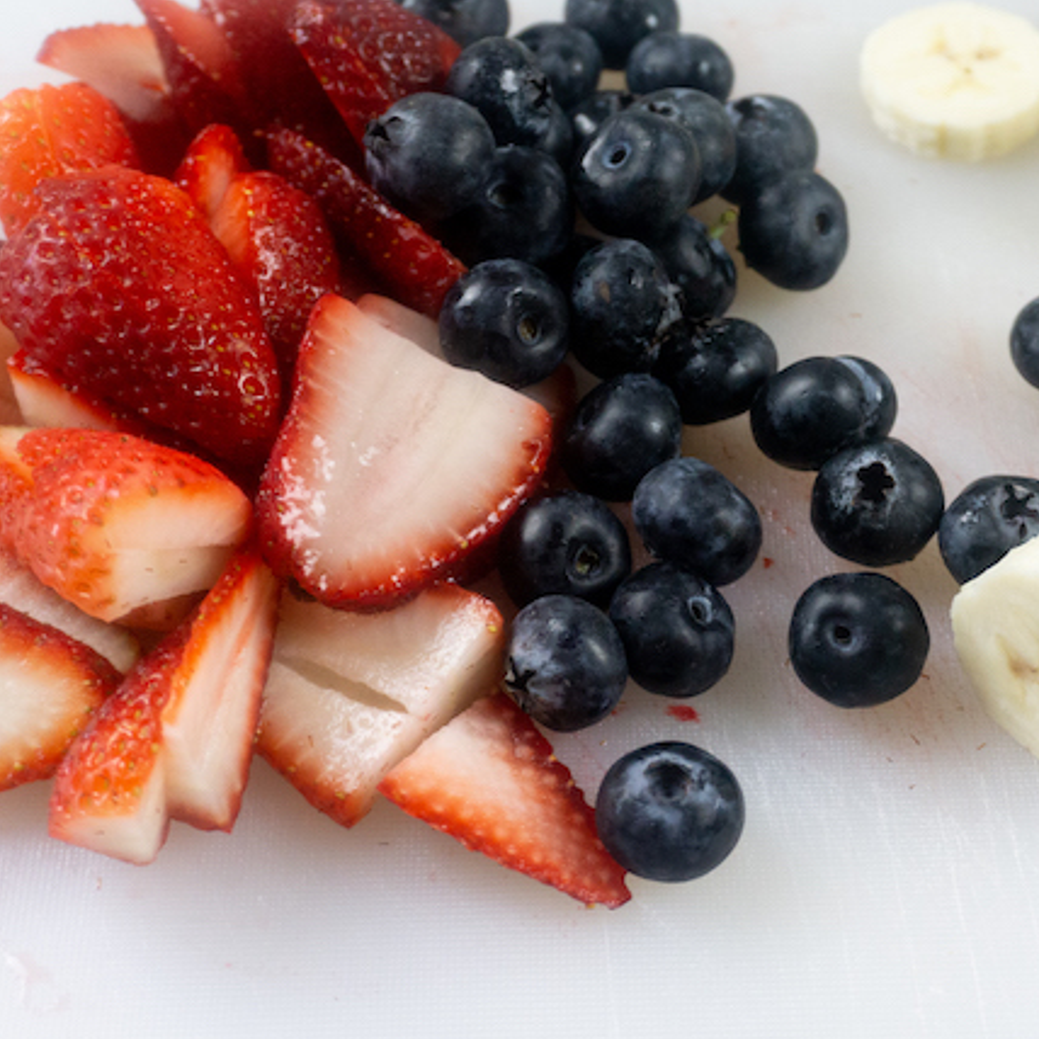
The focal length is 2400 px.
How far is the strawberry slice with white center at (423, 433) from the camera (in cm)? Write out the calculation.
Endpoints: (434, 325), (266, 552)
Actual size ≈ 3.7 cm
Size in pixels = √((434 - 266)² + (552 - 325)²) = 282 px
Distance = focal length × actual size / size in pixels = 2400 × 3.7 / 282 = 31.5 cm
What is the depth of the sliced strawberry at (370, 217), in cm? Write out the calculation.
Endpoints: (264, 137), (446, 294)
Actual size ≈ 3.4 cm
Size in pixels = √((446 - 264)² + (294 - 137)²) = 240 px
Distance = focal length × actual size / size in pixels = 2400 × 3.4 / 240 = 34.0 cm
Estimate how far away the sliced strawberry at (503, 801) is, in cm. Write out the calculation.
Endpoints: (438, 730), (616, 907)
Actual size ≈ 3.2 cm
Size in pixels = √((616 - 438)² + (907 - 730)²) = 251 px
Distance = focal length × actual size / size in pixels = 2400 × 3.2 / 251 = 30.6 cm
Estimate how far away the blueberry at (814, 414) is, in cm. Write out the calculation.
Endpoints: (749, 413), (896, 413)
Actual size ≈ 2.0 cm
Size in pixels = 896 - 749 = 147 px
Distance = focal length × actual size / size in pixels = 2400 × 2.0 / 147 = 32.7 cm
